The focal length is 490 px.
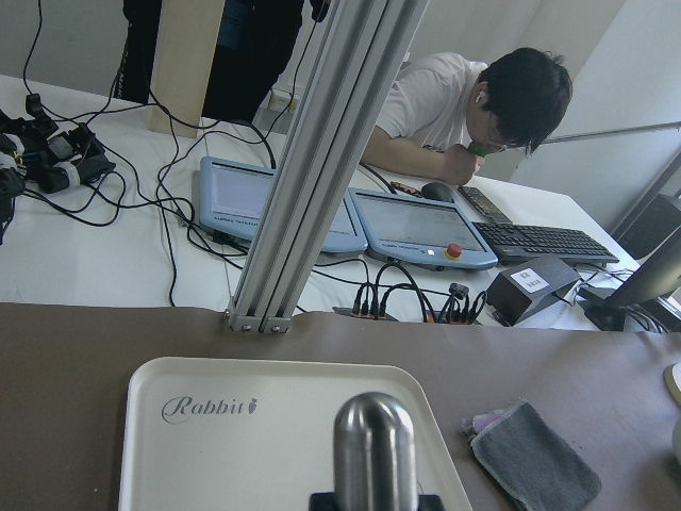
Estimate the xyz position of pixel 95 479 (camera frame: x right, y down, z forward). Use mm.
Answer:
(-187, 168, 376)

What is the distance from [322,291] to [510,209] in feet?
2.557

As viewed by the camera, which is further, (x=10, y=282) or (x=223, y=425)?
(x=10, y=282)

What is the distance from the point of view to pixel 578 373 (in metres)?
0.710

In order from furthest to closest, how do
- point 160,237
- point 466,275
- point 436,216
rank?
point 436,216, point 466,275, point 160,237

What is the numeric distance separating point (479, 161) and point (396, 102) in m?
0.292

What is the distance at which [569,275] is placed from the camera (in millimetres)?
1032

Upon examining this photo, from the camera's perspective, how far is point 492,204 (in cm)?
132.2

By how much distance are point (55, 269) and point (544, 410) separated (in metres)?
0.655

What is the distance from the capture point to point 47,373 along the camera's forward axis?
0.425 metres

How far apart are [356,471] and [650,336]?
0.932 metres

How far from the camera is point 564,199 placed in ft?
5.256

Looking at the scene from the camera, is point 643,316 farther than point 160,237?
Yes

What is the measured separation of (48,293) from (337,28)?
1.612 feet

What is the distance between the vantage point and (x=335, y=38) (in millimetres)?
366

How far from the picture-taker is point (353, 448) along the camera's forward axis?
0.411ft

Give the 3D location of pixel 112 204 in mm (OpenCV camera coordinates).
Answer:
(-362, -85, 783)

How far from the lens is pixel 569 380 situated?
689 mm

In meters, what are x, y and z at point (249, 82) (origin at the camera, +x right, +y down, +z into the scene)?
(-0.253, -0.486, 1.367)

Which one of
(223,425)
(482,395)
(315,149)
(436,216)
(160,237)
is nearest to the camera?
(315,149)

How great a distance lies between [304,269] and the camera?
50.7 cm

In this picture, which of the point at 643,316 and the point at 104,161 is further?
the point at 643,316

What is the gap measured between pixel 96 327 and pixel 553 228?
1164 millimetres
